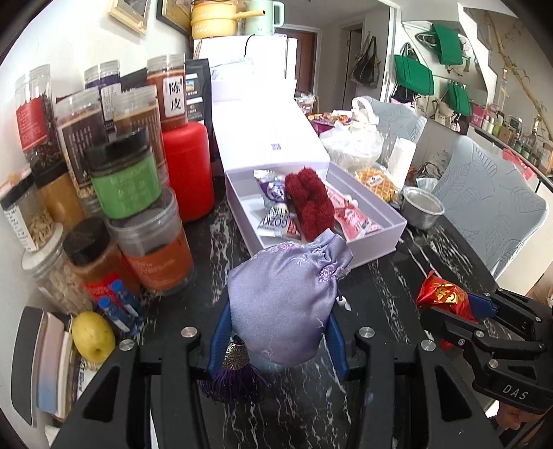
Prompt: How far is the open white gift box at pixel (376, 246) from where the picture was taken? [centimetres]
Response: 28.0 centimetres.

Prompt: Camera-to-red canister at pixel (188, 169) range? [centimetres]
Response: 29.1 centimetres.

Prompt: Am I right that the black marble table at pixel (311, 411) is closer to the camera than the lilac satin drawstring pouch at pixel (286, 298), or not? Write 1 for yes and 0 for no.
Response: 0

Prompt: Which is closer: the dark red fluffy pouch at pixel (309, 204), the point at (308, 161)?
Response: The dark red fluffy pouch at pixel (309, 204).

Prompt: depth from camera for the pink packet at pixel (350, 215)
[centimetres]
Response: 32.5 centimetres.

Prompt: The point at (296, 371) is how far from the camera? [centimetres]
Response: 17.7 centimetres.

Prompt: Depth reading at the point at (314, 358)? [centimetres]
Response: 18.8 centimetres.

